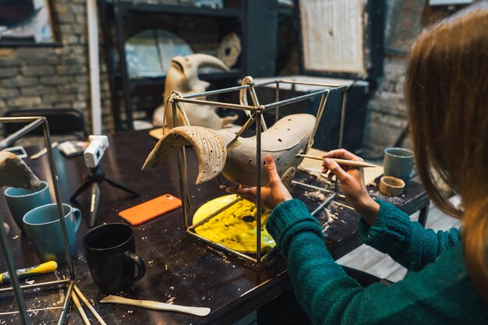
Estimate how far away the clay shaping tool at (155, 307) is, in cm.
56.1
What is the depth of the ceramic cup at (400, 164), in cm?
102.9
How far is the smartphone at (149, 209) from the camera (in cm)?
89.2
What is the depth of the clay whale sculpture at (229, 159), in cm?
68.1
